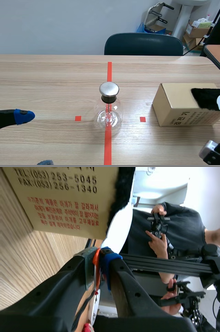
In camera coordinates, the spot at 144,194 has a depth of 2.72 meters.
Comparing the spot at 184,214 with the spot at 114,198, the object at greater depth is the spot at 184,214.
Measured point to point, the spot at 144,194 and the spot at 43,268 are 2.87 meters apart.
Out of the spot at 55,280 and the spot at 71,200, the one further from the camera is the spot at 71,200.
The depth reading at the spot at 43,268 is 0.20 meters.
